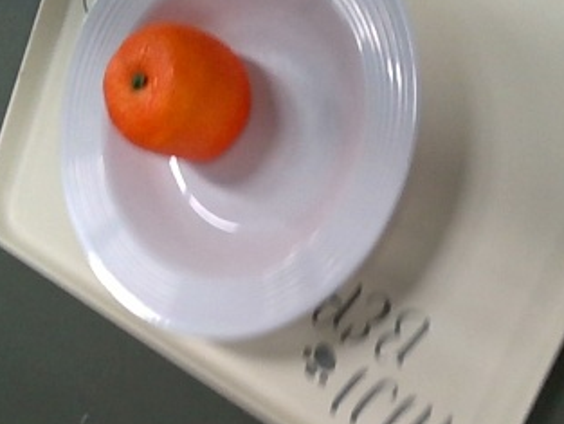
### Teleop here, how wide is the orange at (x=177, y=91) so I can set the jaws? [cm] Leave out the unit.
7.1

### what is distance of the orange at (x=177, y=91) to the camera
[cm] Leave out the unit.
33.0

